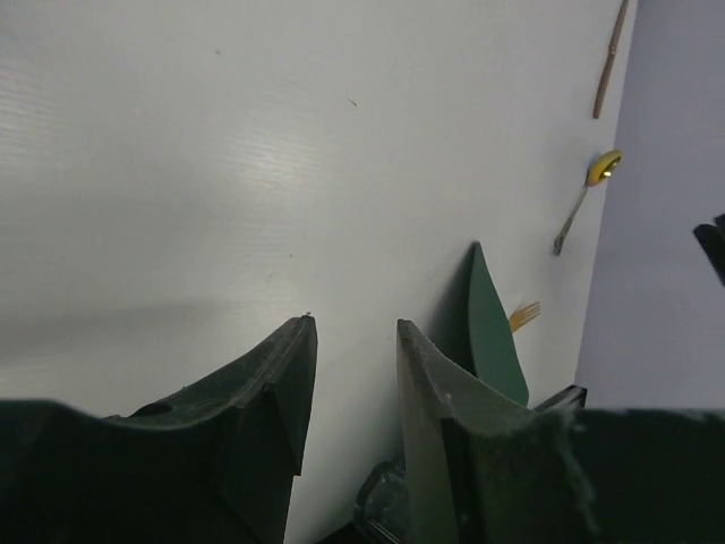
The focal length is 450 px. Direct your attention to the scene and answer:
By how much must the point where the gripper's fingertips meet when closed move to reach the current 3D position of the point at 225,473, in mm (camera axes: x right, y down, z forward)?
(-15, 11, -90)

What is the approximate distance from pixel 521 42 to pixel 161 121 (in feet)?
1.173

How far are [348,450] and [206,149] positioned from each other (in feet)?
0.751

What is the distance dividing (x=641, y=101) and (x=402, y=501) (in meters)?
0.766

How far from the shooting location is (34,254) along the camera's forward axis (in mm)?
164

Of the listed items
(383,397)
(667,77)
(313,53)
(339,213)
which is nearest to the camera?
(313,53)

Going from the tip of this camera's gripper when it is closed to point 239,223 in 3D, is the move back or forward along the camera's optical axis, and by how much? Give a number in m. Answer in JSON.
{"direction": "forward", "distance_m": 0.076}

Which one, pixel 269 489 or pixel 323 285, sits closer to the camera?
pixel 269 489

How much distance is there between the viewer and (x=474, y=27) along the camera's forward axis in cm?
35.0

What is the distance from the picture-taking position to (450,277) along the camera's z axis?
15.24 inches

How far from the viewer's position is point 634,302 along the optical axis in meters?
0.755

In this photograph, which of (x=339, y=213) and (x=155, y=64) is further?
(x=339, y=213)

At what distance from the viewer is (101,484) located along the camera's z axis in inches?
1.52

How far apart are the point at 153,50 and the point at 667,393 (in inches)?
33.40

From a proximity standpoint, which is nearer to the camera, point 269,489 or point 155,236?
point 269,489

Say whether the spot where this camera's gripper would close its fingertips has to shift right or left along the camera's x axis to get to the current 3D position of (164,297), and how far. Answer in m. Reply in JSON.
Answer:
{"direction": "left", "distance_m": 0.089}

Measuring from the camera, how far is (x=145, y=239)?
0.631 feet

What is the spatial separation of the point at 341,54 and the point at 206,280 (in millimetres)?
150

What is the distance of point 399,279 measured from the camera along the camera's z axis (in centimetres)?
33.3

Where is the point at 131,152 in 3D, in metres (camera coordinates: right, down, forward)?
(-0.098, -0.051, 0.182)

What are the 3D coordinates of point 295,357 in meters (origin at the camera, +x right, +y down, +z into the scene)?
(-0.017, 0.020, 0.107)

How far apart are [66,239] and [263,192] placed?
93 mm

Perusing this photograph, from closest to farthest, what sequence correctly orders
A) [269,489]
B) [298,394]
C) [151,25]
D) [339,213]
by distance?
1. [269,489]
2. [298,394]
3. [151,25]
4. [339,213]

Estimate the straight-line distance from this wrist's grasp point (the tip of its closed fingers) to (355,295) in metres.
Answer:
0.150

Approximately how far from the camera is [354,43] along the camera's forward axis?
26.1 centimetres

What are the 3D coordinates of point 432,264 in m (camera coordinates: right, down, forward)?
(0.053, -0.010, 0.363)

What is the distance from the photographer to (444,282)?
38.2cm
